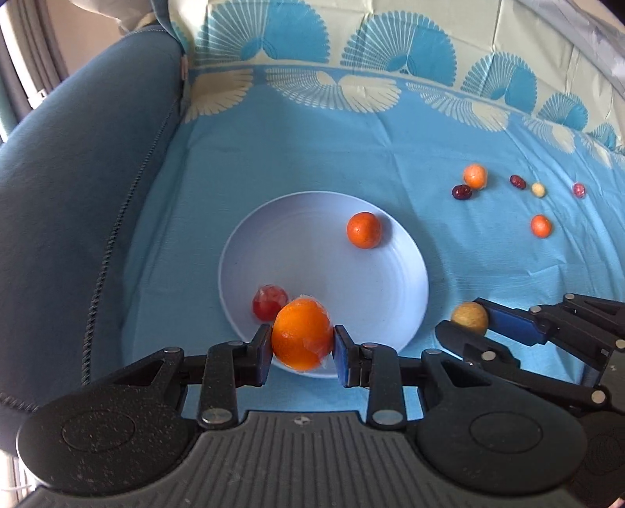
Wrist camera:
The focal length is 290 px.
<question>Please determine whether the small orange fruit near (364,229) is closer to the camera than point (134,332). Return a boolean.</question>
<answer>False</answer>
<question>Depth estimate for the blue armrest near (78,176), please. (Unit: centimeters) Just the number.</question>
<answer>20.4</answer>
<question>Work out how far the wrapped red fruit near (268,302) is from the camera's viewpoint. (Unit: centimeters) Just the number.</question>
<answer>24.2</answer>
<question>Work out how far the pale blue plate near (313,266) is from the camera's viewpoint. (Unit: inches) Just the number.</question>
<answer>11.3</answer>
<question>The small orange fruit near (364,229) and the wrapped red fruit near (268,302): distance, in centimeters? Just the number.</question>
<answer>11.8</answer>
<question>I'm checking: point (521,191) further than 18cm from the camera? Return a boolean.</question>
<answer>True</answer>
